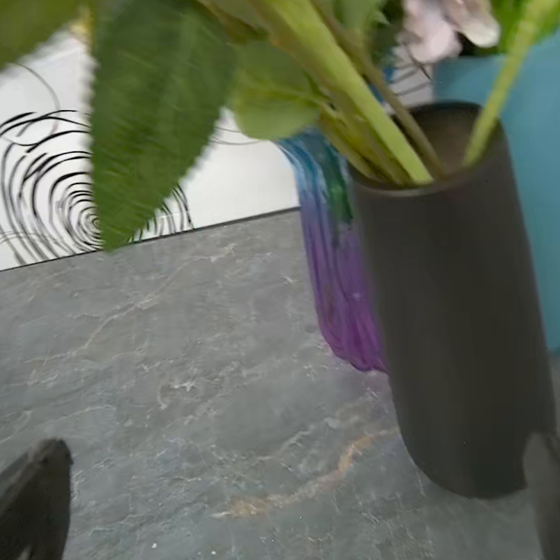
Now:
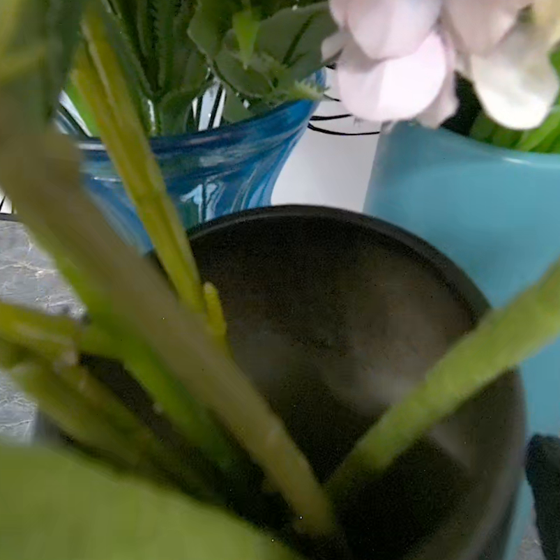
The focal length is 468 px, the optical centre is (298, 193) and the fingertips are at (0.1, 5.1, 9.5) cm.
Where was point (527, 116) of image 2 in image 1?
[491, 39]
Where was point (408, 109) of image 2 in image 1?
[443, 51]
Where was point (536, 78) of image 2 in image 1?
[488, 24]
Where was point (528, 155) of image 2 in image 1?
[503, 54]
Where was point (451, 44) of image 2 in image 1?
[451, 23]
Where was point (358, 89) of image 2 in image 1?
[420, 50]
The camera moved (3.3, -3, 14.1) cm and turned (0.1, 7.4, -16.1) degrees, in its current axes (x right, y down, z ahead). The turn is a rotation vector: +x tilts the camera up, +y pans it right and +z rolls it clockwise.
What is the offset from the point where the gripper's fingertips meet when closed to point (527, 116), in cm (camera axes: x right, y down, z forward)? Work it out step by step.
Match in image 1: (491, 39)
Lens distortion: small, but non-square pixels can throw off triangulation
Depth ~ 9.0 cm
Right of the camera = (x - centre x) * depth / focal length = (527 - 298) * 9.0 / 468 = 4.4 cm
Down from the camera = (y - centre y) * depth / focal length = (116 - 193) * 9.0 / 468 = -1.5 cm
Offset = (right, down, depth) - fingertips = (4.4, -1.5, 9.0) - (0.1, 5.1, 9.5) = (4.3, -6.6, -0.5) cm
If I closed now, would that point be between the fingertips? no
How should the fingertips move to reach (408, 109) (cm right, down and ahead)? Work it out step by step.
Match in image 1: (443, 51)
Lens distortion: small, but non-square pixels can throw off triangulation
Depth ~ 8.8 cm
Right of the camera = (x - centre x) * depth / focal length = (408 - 298) * 8.8 / 468 = 2.1 cm
Down from the camera = (y - centre y) * depth / focal length = (109 - 193) * 8.8 / 468 = -1.6 cm
Offset = (right, down, depth) - fingertips = (2.1, -1.6, 8.8) - (0.1, 5.1, 9.5) = (2.0, -6.7, -0.7) cm
If I closed now, would that point be between the fingertips? no
